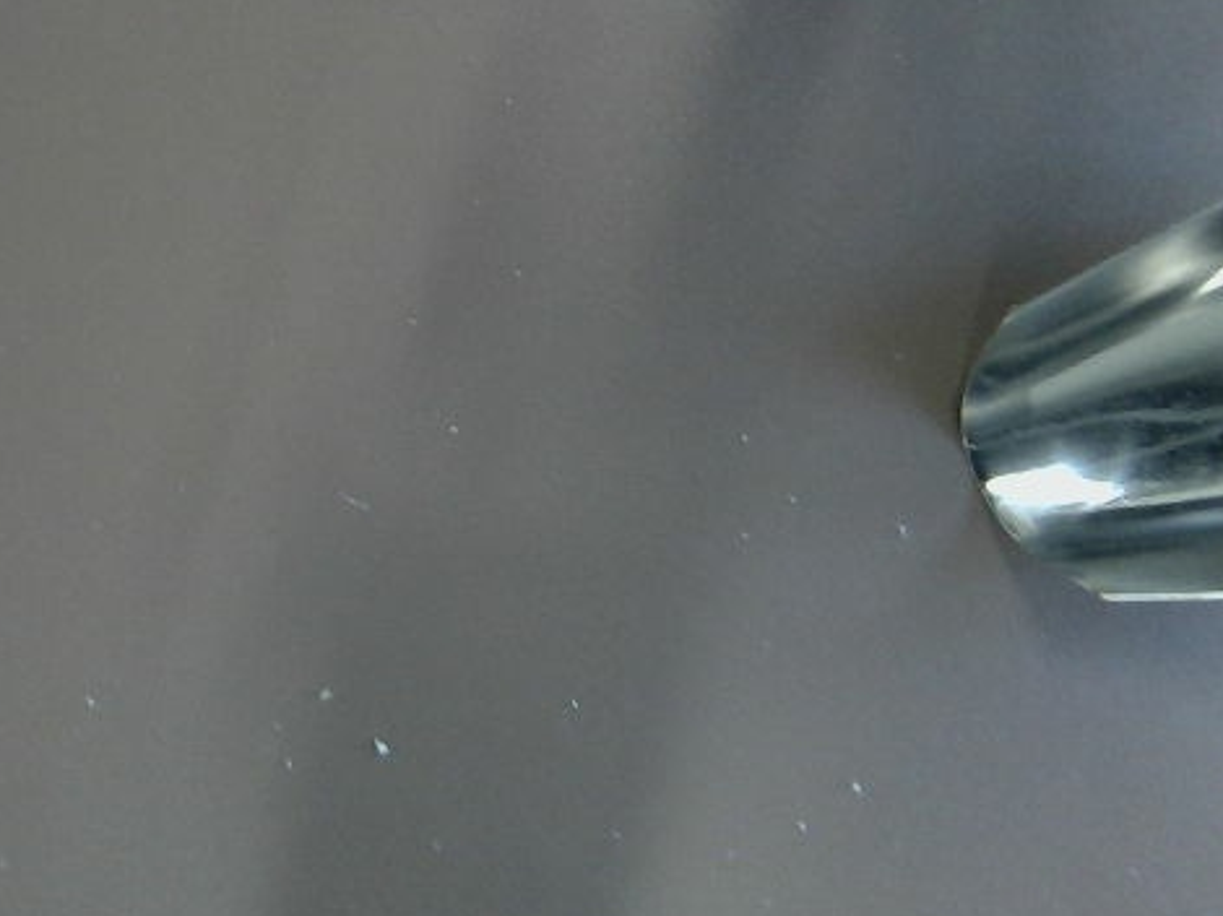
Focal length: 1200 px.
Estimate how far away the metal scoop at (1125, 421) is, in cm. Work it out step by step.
True size ≈ 8.2 cm
Edges: (1125, 251), (1125, 599)
Apparent size = 599 − 251 = 348 px
Distance = focal length × true size / apparent size = 1200 × 8.2 / 348 = 28.3 cm
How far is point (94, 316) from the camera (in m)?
0.335
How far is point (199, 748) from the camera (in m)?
0.318
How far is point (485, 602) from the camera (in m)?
0.312
